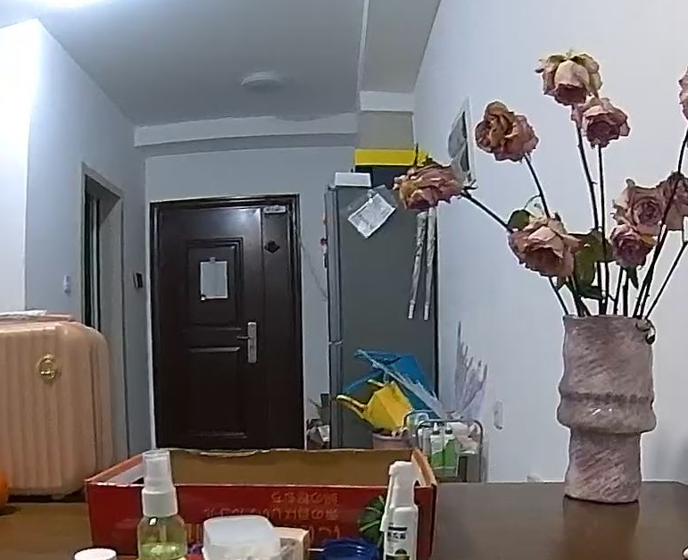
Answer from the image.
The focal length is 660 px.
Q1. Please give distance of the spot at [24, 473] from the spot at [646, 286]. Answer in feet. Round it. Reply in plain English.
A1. Between the spot at [24, 473] and the spot at [646, 286], the distance is 3 feet.

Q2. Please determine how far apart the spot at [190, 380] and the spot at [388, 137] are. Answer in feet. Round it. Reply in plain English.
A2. Going straight from the spot at [190, 380] to the spot at [388, 137] covers 8 feet.

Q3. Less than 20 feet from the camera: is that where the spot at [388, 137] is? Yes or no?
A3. yes

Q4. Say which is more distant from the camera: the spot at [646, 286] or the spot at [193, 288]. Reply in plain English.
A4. Comparing the spot at [193, 288] and the spot at [646, 286], the more distant object is the spot at [193, 288].

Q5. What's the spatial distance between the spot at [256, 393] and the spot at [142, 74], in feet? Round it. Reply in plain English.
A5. A string stretched from the spot at [256, 393] to the spot at [142, 74] would measure 8 feet.

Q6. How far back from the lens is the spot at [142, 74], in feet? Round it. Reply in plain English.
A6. Looking through the camera, the spot at [142, 74] is about 13 feet away.

